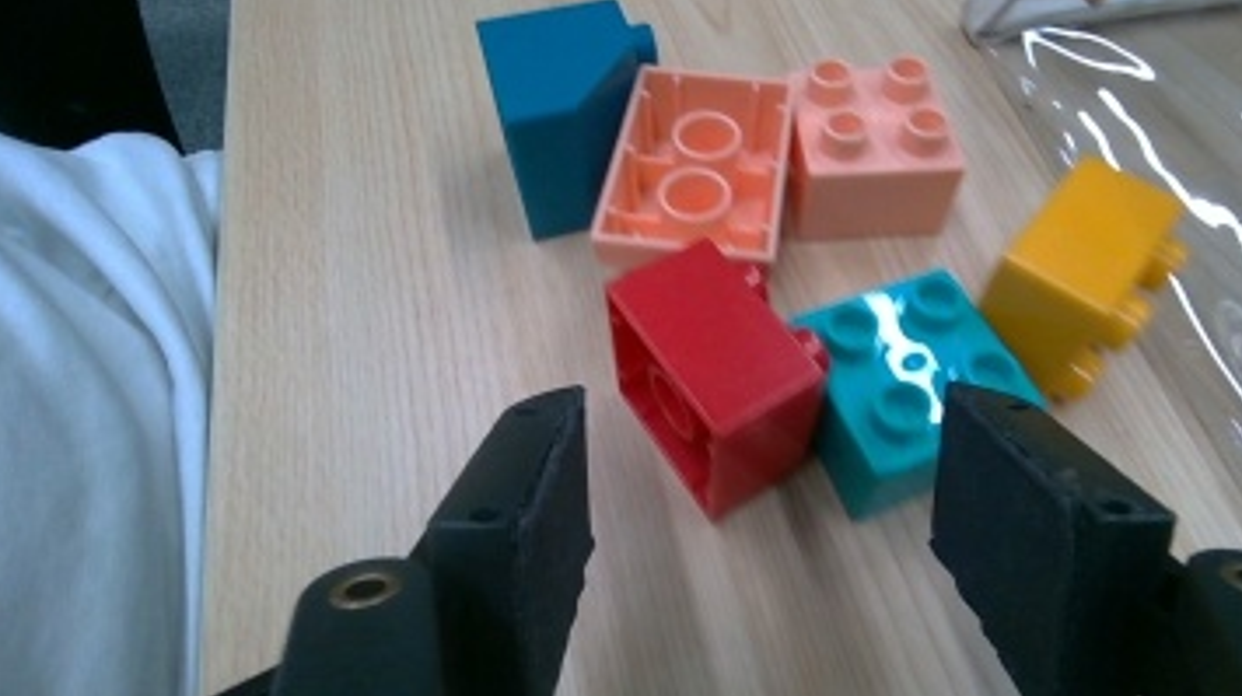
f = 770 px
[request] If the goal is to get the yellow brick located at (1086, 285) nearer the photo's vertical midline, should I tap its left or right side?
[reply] Right
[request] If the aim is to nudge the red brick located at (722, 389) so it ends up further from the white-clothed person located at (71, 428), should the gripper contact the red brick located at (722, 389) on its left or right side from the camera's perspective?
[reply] Left
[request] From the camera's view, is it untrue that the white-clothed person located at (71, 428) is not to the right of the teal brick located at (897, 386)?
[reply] No
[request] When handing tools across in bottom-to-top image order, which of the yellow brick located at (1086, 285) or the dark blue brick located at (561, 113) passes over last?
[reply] The dark blue brick
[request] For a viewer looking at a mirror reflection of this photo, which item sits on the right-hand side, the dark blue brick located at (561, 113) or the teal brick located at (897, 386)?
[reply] The dark blue brick
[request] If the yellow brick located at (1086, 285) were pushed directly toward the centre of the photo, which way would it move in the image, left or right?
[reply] Left
